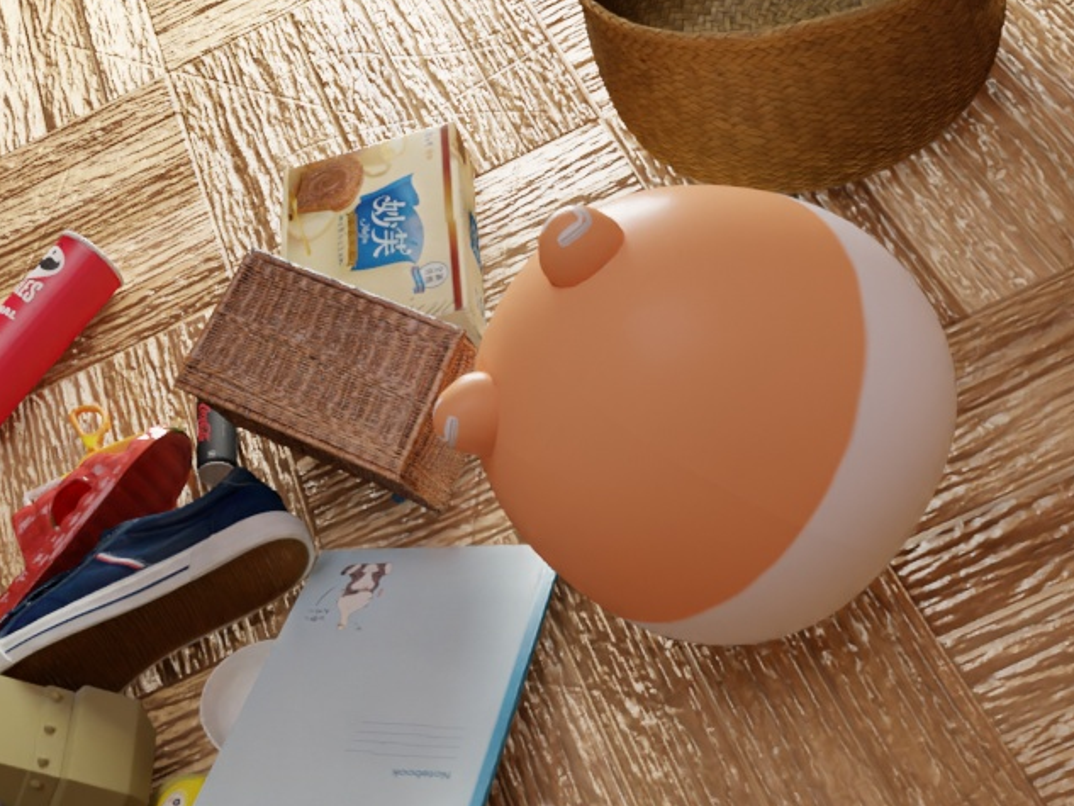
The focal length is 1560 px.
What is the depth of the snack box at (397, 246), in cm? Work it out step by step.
Edge pixels: (449, 124), (449, 323)
Real span ≈ 15.7 cm
Span in the image = 323 − 124 = 199 px
Distance from the camera = focal length × real span / span in the image = 1560 × 15.7 / 199 = 123.1 cm
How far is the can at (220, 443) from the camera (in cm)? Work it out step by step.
Edge pixels: (203, 402), (202, 493)
Real span ≈ 7.0 cm
Span in the image = √((203 − 202)² + (493 − 402)²) = 91 px
Distance from the camera = focal length × real span / span in the image = 1560 × 7.0 / 91 = 120.0 cm
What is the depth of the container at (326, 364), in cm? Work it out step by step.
Edge pixels: (193, 345), (464, 462)
Real span ≈ 20.5 cm
Span in the image = √((464 − 193)² + (462 − 345)²) = 295 px
Distance from the camera = focal length × real span / span in the image = 1560 × 20.5 / 295 = 108.4 cm
